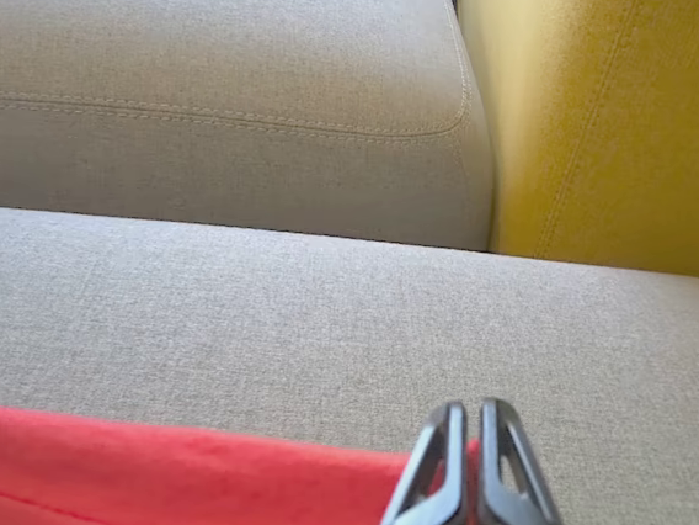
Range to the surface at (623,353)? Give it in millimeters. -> 264 millimeters
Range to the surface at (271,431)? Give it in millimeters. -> 221 millimeters
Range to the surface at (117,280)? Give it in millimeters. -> 286 millimeters
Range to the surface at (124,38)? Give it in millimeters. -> 520 millimeters
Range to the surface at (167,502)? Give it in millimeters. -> 171 millimeters
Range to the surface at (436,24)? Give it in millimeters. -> 625 millimeters
